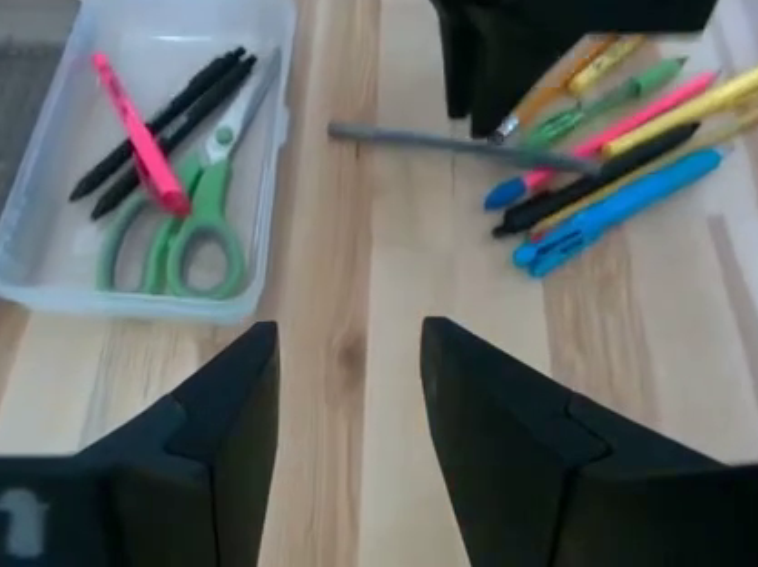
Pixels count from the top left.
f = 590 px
Operator: Is the separation between the grey pen located at 526,159 and the tool tip below 0.6 meters?
Robot: Yes.
Operator: Which way is the green-handled scissors from the fingertips, left or right, and how far?
Robot: Something like 0.067 meters to the left.
Operator: Distance of the green-handled scissors from the lens?
Robot: Its depth is about 0.333 meters.
